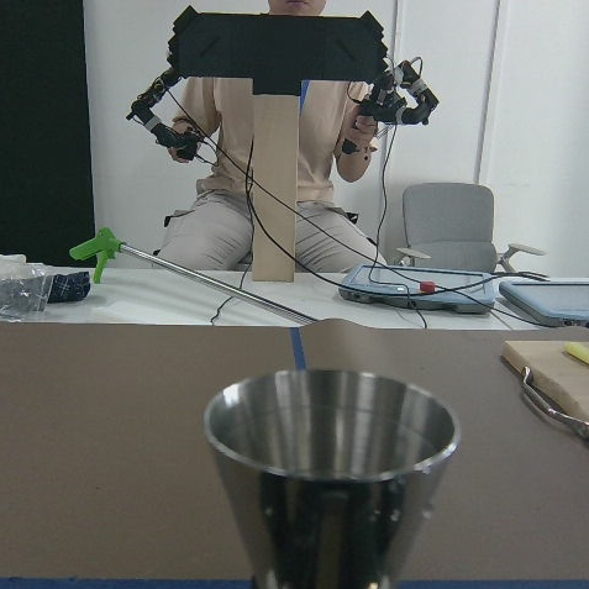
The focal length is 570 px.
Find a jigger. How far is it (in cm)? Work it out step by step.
Pixel: (300, 500)
Endpoints: (222, 481), (437, 481)
Apparent span = 437 - 222 = 215 px
True span ~ 8.1 cm
Depth = focal length * true span / apparent span = 570 * 8.1 / 215 = 21.5 cm
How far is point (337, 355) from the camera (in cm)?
59.4
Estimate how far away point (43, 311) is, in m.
1.029
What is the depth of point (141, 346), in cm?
60.4
